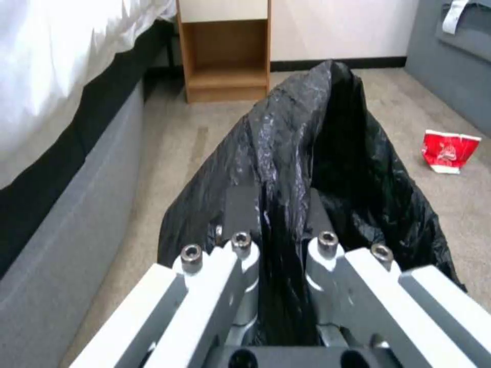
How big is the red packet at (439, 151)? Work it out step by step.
True size ≈ 14.2 cm
Edges: (422, 149), (469, 156)
Size in the image = √((469 - 422)² + (156 - 149)²) = 48 px
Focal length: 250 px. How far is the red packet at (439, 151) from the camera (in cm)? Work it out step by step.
Depth = focal length · true size / size in the image = 250 · 14.2 / 48 = 74.0 cm
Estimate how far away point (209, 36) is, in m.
1.38
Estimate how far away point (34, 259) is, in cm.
37.4
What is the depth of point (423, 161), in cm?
84.7
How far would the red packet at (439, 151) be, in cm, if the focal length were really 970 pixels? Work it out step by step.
Depth = focal length · true size / size in the image = 970 · 14.2 / 48 = 287.0 cm
